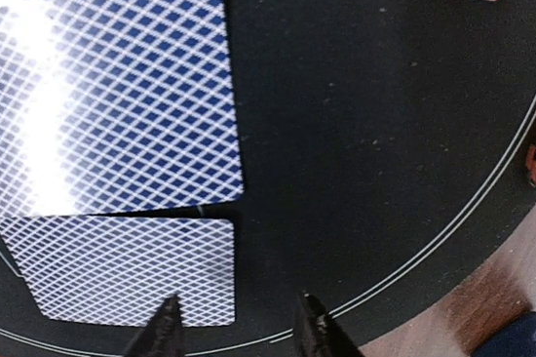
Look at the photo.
### Gripper-to-card at (89, 91) alignment offset, please. Reply in plain English.
38 millimetres left and 66 millimetres up in the gripper's own frame.

### How far away along the pointing direction is the card at (89, 91) from the gripper fingertips? Tell me briefly.
11 millimetres more.

